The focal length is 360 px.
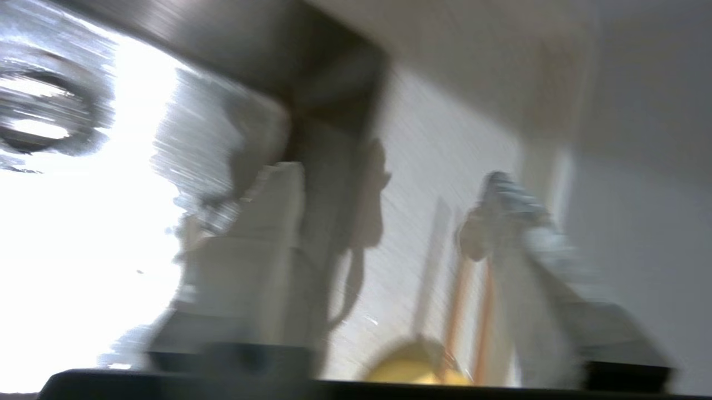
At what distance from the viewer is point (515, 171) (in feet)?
1.16
